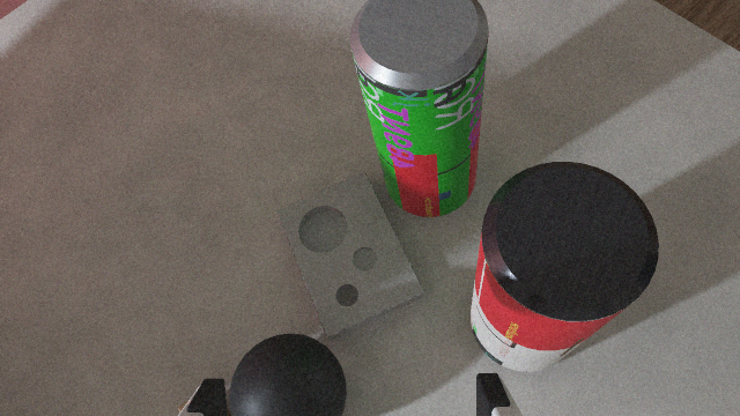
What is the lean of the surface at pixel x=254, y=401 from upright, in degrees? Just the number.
69

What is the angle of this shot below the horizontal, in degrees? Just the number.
66

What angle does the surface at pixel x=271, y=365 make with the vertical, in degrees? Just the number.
69

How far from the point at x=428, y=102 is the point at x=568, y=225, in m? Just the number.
0.072

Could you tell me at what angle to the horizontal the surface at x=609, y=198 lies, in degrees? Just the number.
0

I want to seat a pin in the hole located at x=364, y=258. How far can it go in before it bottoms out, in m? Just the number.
0.003

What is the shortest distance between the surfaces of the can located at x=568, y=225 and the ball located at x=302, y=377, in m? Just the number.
0.068

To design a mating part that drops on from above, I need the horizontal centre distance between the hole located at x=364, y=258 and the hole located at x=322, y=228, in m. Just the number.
0.031

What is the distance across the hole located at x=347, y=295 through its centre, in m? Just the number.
0.012

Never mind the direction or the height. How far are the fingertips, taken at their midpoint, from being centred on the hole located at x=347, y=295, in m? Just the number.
0.068

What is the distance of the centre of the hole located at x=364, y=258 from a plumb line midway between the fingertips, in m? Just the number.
0.085

